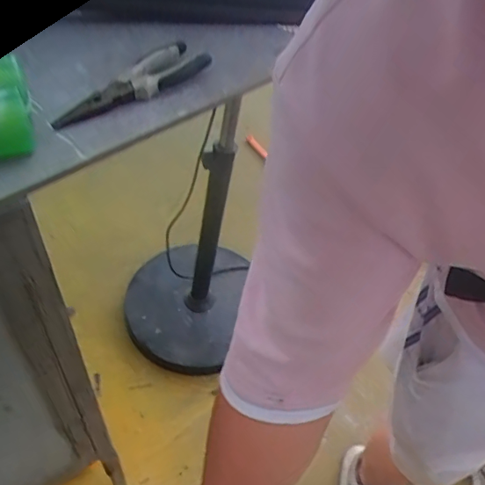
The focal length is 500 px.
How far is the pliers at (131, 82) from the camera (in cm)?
54.3
